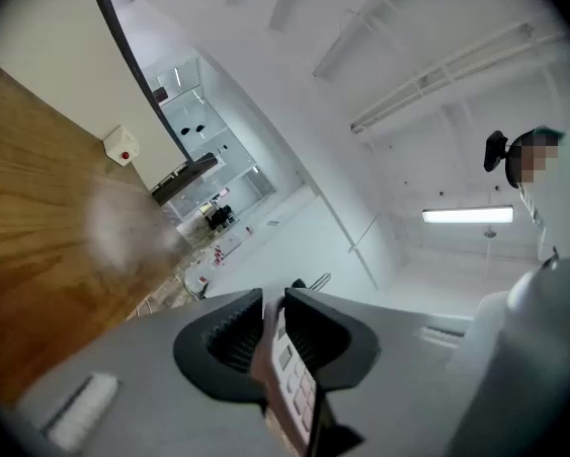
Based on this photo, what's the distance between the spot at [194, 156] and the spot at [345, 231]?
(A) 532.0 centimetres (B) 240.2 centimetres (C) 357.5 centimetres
C
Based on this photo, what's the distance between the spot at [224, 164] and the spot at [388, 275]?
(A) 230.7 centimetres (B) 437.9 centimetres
B
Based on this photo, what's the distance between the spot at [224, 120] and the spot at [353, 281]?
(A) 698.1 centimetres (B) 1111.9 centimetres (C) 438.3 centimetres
C
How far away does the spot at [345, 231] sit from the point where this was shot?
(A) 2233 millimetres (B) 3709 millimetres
A
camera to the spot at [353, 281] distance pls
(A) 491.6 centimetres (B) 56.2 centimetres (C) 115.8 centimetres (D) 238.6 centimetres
D
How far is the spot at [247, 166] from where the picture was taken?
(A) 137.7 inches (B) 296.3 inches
A
